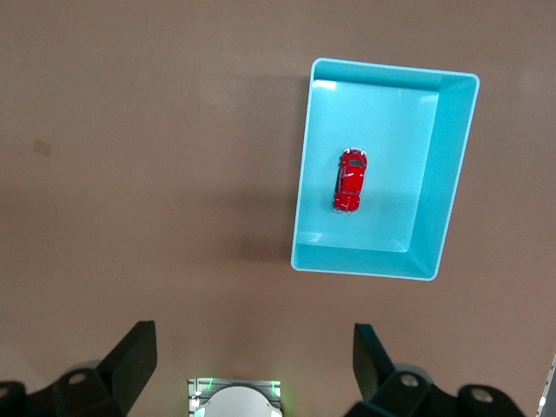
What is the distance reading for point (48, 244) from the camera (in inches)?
24.93

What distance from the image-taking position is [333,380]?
70.6 centimetres

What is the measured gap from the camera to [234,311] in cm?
66.7

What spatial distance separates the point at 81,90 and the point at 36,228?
0.27 meters

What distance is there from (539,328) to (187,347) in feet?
2.37

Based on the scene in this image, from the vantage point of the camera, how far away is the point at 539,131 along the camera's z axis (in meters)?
0.59

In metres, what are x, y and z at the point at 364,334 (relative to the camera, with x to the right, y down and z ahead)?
(0.034, 0.050, 0.135)

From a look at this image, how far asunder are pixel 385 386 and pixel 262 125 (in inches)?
20.63

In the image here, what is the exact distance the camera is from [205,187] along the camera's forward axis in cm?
60.8

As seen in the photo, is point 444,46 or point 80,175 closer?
point 444,46

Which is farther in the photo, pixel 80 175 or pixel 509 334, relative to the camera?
pixel 509 334

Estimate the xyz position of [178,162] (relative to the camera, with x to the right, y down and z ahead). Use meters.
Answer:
(-0.181, -0.084, 0.598)

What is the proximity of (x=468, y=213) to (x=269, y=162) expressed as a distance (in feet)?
1.25

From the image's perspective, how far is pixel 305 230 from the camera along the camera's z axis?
62.8 cm

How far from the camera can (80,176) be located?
0.60m

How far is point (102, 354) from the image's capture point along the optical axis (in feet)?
2.27

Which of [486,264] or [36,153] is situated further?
[486,264]

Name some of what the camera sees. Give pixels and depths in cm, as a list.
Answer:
- box [452,174]: 51.3 cm
